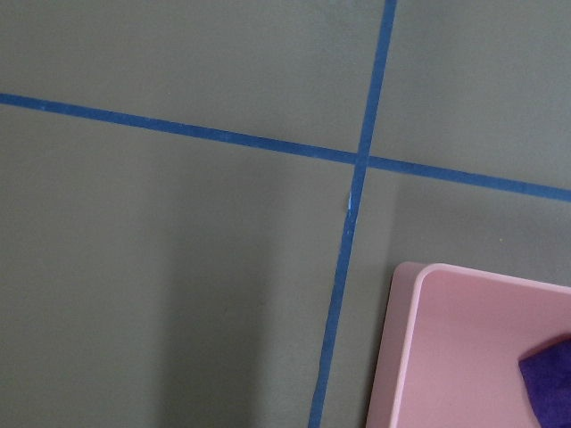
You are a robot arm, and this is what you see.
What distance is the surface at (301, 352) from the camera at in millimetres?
about 359 mm
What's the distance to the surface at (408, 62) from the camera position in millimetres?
about 356 mm
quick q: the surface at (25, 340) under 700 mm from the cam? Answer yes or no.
yes
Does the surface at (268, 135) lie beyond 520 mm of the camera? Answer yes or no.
no
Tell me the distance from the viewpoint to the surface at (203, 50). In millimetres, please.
about 365 mm
